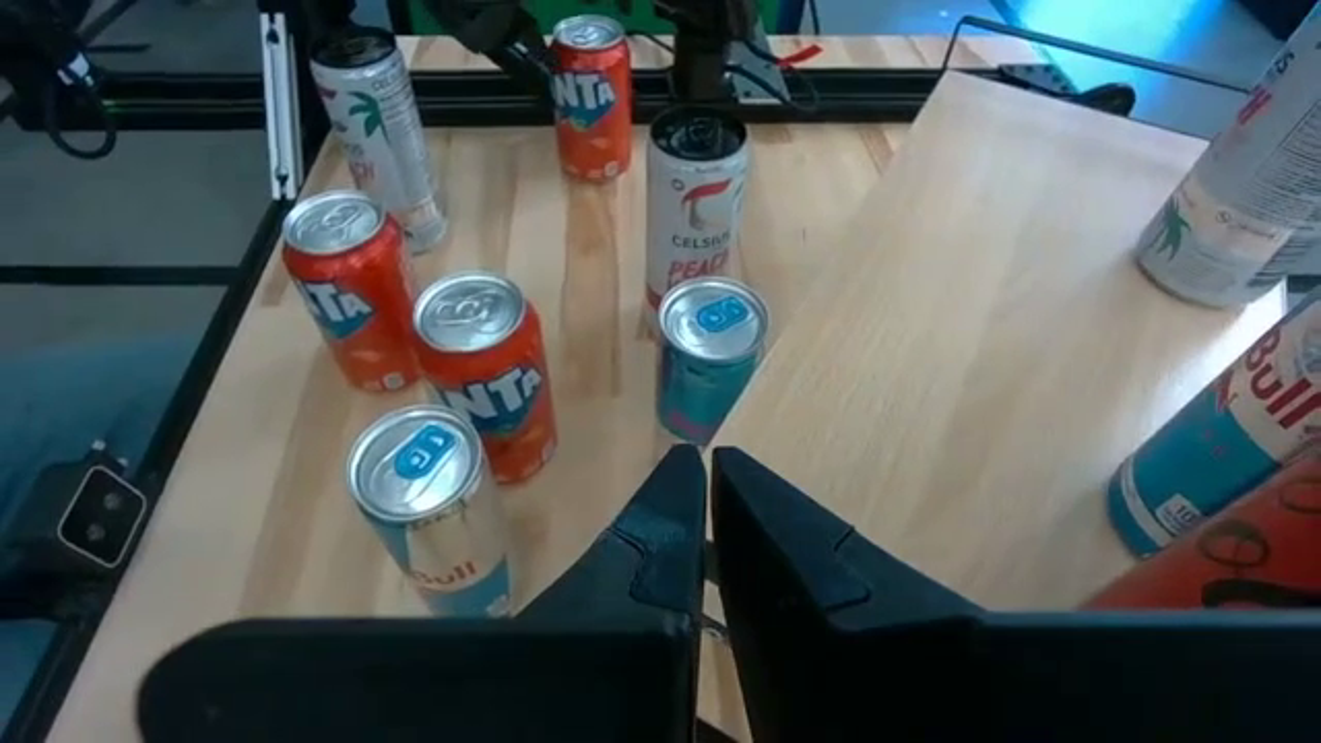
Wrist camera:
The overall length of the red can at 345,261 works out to 4.9 inches.
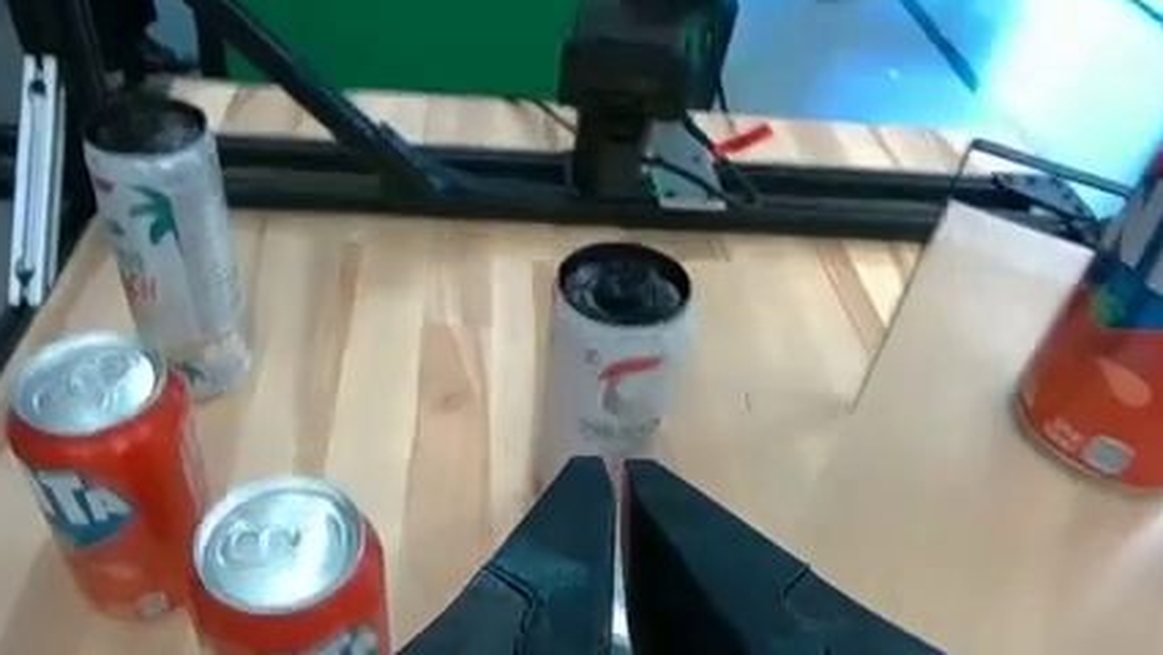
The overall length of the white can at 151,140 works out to 6.4 inches.
